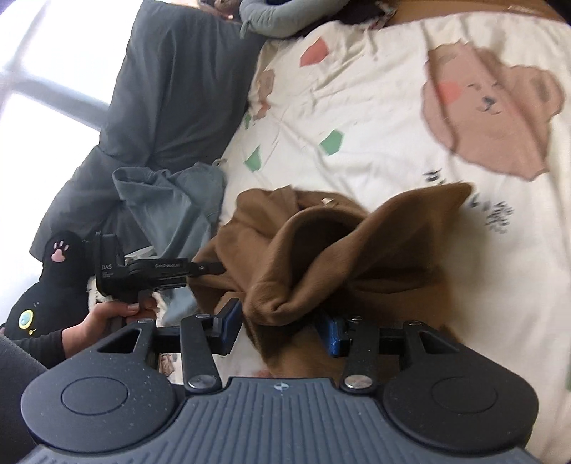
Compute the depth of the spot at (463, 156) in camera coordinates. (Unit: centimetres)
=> roughly 20.2 cm
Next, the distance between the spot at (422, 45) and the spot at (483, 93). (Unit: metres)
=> roughly 0.147 m
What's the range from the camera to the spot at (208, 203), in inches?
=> roughly 22.3 in
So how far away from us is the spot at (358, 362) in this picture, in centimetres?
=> roughly 6.4 cm
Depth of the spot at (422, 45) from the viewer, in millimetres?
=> roughly 261 mm
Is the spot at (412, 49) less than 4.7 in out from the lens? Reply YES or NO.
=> NO
